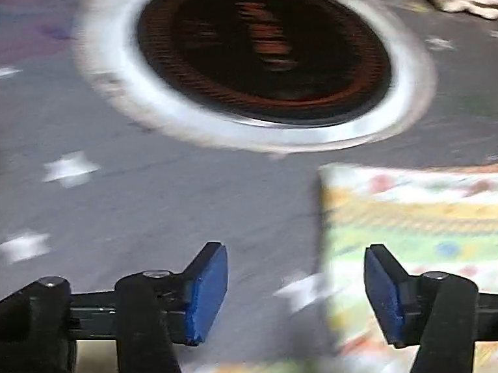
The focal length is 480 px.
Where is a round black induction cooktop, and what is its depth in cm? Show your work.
Location: (259, 48)
Endpoints: (139, 23), (391, 75)
Size in the image = sqrt((391 - 139)^2 + (75 - 23)^2) = 257 px
True size: about 22.6 cm
Distance = focal length * true size / size in the image = 480 * 22.6 / 257 = 42.2 cm
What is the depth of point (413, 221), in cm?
29.0
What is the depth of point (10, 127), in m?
0.278
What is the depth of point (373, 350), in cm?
21.6
